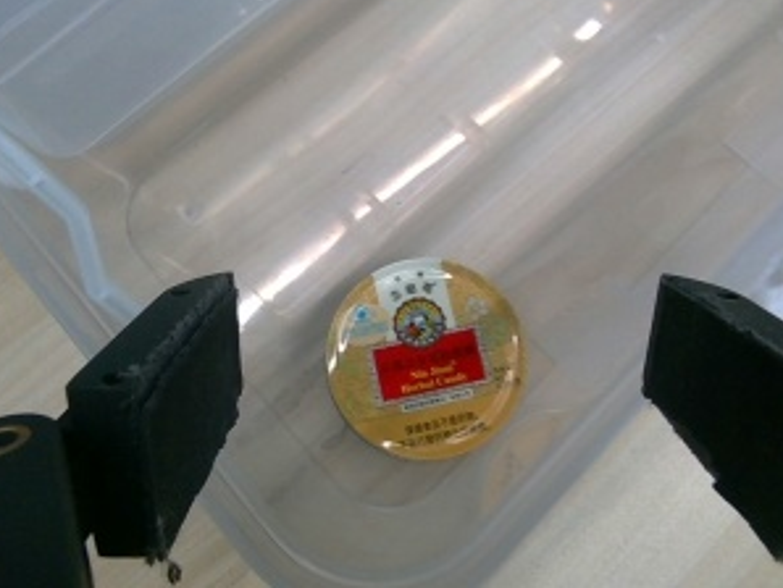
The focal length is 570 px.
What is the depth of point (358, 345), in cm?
19.6
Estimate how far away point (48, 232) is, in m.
0.24
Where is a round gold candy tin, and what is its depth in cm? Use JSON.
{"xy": [426, 345], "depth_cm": 19.7}
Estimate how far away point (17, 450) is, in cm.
6.2
